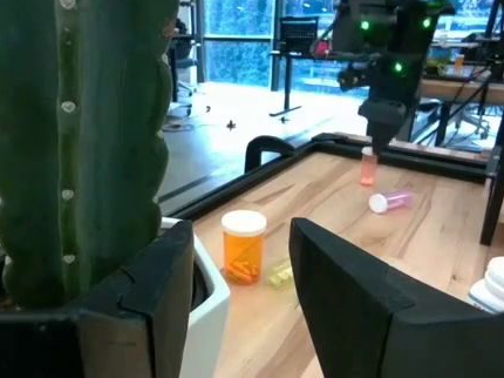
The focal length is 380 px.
**If pixels are streamed from the bottom row upward, does the cactus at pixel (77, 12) arrive before the orange bottle at pixel (244, 223)?**
no

**Suppose the lens is sharp at the distance of the pink vial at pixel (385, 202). Is the cactus blurry from being behind the focus or in front of the focus?**
in front of the focus

**If a spotlight sweeping sideways lit the orange bottle at pixel (244, 223) first and then the cactus, which way was it moving, left or right?**
left

**Starting above the pink vial, does the gripper need to move left in the image to reach the cactus?**
yes

**If a person described the orange bottle at pixel (244, 223) as being to the left of the pink vial here, did they make an error?**
no

